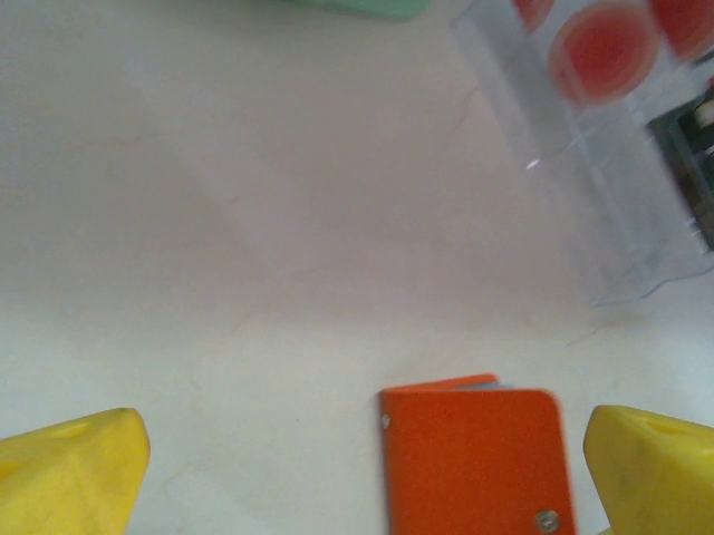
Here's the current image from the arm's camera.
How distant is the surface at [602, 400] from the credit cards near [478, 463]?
It's about 13.1 centimeters.
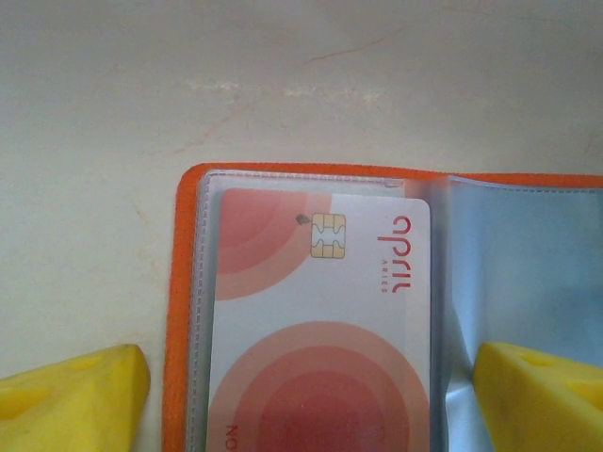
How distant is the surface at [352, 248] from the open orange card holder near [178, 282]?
It's about 4.7 centimeters.
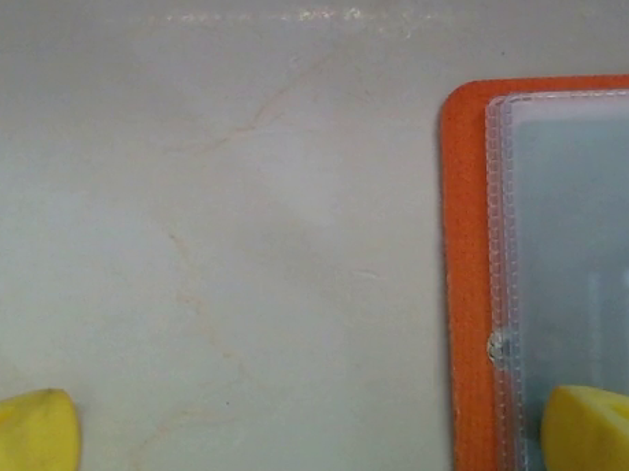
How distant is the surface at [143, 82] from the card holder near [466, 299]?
It's about 7.5 centimeters.
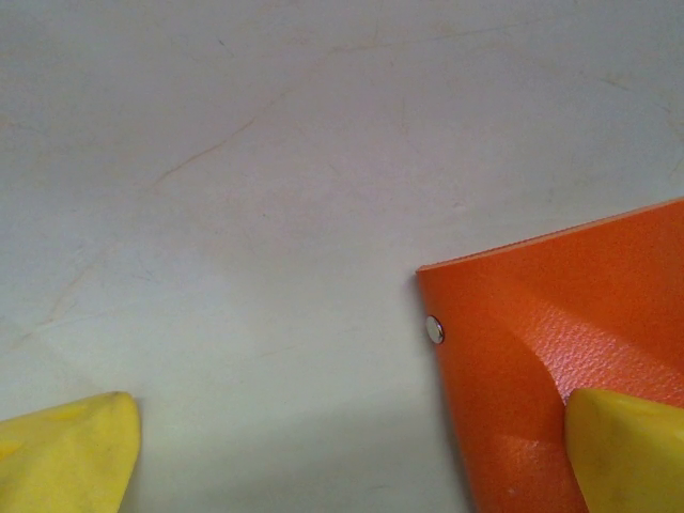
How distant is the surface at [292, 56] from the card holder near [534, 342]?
It's about 8.5 centimeters.
